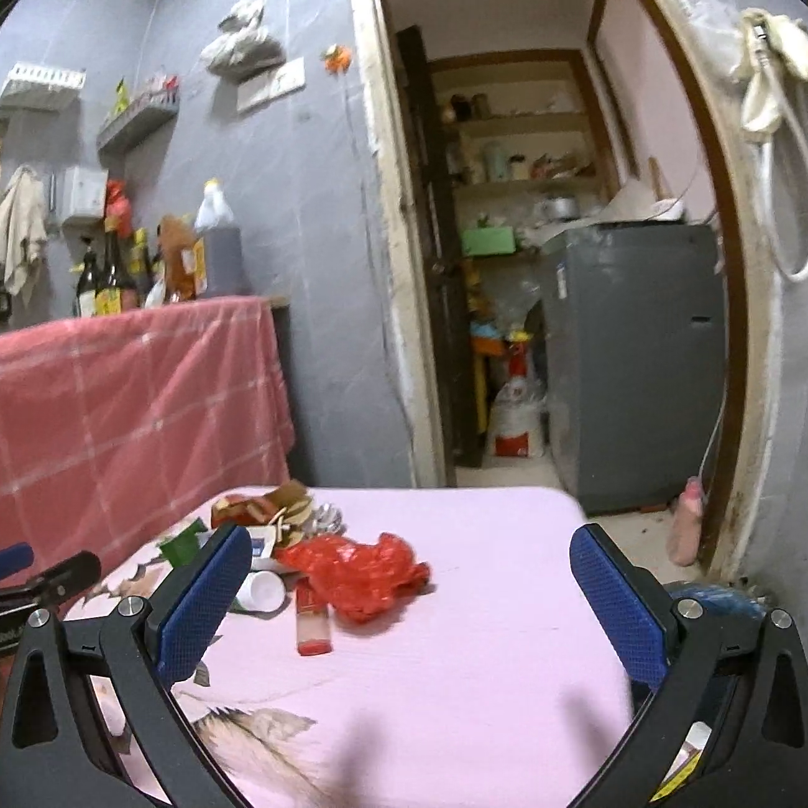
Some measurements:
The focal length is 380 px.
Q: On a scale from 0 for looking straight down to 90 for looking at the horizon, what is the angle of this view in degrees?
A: Approximately 77 degrees
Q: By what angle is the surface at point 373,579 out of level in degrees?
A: Approximately 63 degrees
